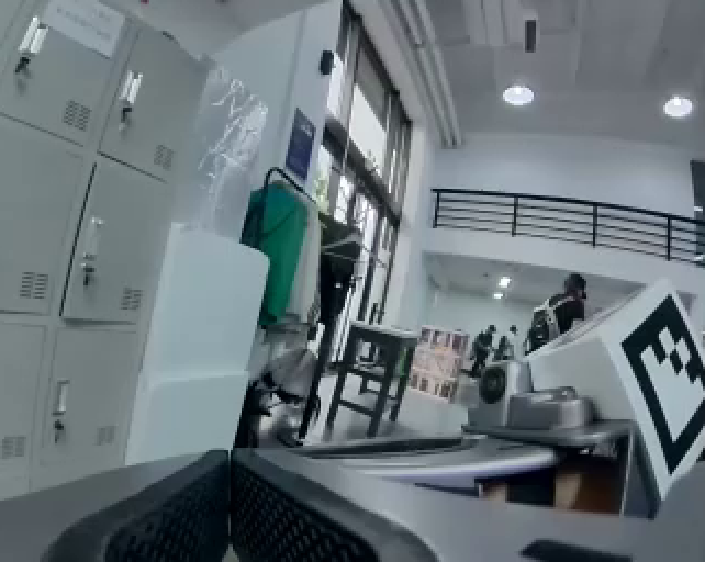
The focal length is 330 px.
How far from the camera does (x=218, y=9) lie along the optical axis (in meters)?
1.445

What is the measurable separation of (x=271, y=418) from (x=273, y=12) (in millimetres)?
2463

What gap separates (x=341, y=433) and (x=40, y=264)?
2.090 metres

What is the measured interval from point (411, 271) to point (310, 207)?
4.152m

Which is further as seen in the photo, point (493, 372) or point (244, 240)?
point (244, 240)

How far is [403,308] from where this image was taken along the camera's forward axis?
216.80 inches

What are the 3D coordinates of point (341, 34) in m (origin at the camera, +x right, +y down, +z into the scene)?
(0.065, -2.793, 3.405)

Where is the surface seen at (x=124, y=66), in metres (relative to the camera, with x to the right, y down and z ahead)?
(-0.575, -0.616, 0.672)

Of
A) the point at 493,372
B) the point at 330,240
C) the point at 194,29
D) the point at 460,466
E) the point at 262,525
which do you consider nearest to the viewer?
the point at 262,525

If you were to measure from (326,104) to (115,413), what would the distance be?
2.703m

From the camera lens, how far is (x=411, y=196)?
5.943 m

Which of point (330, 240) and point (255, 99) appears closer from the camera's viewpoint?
point (255, 99)

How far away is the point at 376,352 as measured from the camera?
261.4cm

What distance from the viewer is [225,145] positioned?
3.913ft

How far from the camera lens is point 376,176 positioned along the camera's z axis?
453.7 cm

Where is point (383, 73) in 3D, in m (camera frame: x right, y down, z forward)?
(0.651, -3.181, 4.918)

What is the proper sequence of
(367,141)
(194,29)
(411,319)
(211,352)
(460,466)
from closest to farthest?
(460,466) < (211,352) < (194,29) < (367,141) < (411,319)

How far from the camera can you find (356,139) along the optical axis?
4.074m

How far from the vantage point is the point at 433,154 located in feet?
22.563

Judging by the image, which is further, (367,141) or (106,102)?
(367,141)

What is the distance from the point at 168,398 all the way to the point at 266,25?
2.298 metres

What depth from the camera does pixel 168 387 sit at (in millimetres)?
899

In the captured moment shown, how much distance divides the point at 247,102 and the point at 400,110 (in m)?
5.176
